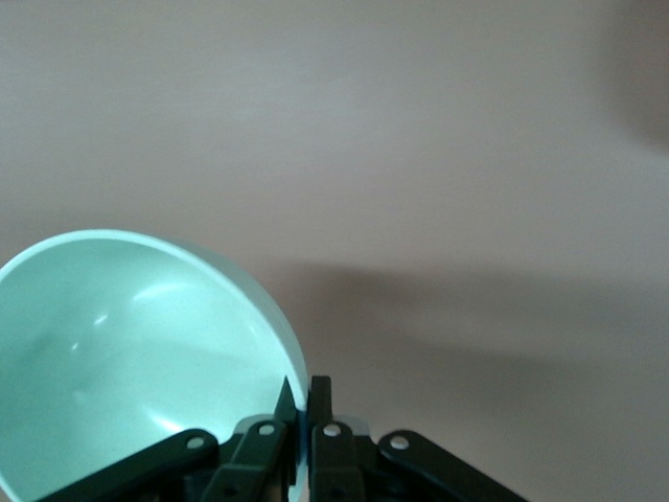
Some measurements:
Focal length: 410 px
What distance is the spot at 346,147 from the camera at? Roughly is fine. Say it as you would aloud.
Thirty centimetres.
whether the spot at 438,395 is farther from the viewer than the spot at 518,84
Reply YES or NO.
YES.
Distance of the spot at 398,406 from the lens? Roughly is fine. Say it as you would aloud.
Thirty-two centimetres.
Judging from the image, how far is the spot at 445,117 from the spot at 346,147? Roughly is fine. Say it as you would aloud.
Seven centimetres.
depth of the spot at 609,127
Roughly is fine. Say it as you would aloud.
Twenty-seven centimetres.
Depth reading at the spot at 445,117? Roughly is fine. Say it as you would aloud.
Twenty-eight centimetres.
Estimate, in the real 3D scene, the distance from the spot at 518,84 to the spot at 193,28. Roughly is fine. Say it as you would aloud.
Twenty-four centimetres.
Give me the depth of the spot at 193,28. Roughly is fine. Say it as you would aloud.
Thirty centimetres.
